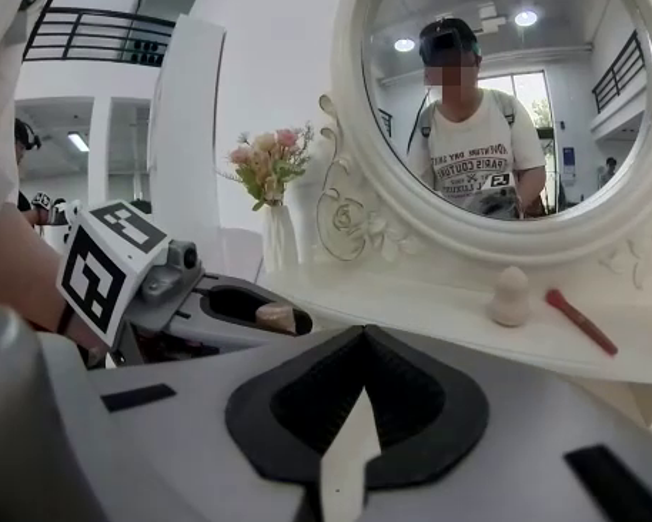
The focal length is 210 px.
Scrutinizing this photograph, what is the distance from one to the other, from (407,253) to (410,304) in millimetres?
84

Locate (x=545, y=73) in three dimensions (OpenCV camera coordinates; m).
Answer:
(0.278, -0.233, 0.122)

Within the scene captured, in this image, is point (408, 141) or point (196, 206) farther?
point (196, 206)

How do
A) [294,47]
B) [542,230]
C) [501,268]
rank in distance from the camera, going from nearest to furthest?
[542,230] < [501,268] < [294,47]

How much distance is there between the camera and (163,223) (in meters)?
0.818

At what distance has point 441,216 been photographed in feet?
0.805

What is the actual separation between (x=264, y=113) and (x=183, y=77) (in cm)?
64.0

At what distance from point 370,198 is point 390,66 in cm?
23.5

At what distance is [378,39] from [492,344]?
0.481 meters

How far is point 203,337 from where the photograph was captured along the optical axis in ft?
0.451

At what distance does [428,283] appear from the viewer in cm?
29.8

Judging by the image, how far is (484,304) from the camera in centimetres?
21.9

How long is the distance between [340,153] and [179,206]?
833 mm

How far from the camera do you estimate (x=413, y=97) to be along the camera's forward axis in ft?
0.835

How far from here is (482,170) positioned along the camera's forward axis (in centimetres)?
22.1

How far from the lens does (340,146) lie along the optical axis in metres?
0.340

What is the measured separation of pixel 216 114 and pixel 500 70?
1.091 meters

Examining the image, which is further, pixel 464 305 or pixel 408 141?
pixel 408 141

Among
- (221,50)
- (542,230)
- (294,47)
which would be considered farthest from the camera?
(221,50)

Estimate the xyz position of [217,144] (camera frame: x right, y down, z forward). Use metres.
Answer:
(-0.507, -0.497, 0.855)

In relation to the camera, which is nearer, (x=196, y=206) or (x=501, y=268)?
(x=501, y=268)

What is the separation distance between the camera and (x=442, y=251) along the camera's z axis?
0.877 feet

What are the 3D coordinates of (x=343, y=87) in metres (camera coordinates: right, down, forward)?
(0.019, -0.290, 0.292)
